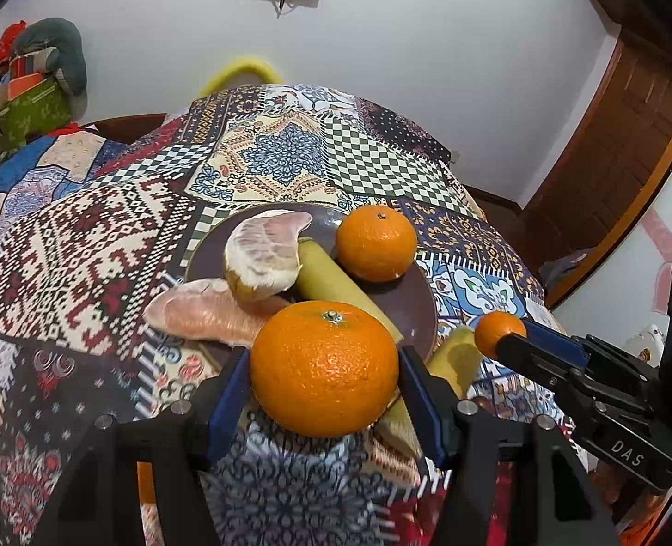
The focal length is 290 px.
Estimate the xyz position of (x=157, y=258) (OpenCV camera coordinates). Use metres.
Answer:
(-0.139, -0.012, 0.191)

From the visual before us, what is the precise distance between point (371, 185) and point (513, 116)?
1.710 meters

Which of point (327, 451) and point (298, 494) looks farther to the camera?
point (327, 451)

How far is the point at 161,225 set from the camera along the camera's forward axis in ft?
0.712

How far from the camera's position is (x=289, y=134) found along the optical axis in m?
0.383

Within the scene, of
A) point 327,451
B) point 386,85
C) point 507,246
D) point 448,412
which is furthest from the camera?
point 386,85

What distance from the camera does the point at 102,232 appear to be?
0.596 feet

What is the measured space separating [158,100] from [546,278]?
2.363 m

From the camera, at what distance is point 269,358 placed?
100 mm

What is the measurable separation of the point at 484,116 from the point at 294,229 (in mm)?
1748

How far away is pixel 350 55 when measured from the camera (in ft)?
3.443

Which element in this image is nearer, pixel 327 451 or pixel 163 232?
pixel 327 451

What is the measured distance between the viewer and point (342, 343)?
10.1cm

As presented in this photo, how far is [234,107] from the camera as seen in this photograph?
43.2 centimetres

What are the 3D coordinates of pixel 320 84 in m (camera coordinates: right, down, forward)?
(-0.069, -0.913, 1.154)

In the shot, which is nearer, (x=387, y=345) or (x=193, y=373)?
(x=387, y=345)

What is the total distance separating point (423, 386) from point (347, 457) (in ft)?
0.308

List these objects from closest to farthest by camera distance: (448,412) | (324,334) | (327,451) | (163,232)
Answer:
(448,412) → (324,334) → (327,451) → (163,232)

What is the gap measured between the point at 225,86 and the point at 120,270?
128.2 centimetres

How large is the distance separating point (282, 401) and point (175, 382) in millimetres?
90

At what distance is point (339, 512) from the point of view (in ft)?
0.382

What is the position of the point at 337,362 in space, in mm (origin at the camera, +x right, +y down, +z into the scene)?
(1, 31, 96)

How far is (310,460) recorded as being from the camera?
13.6 cm
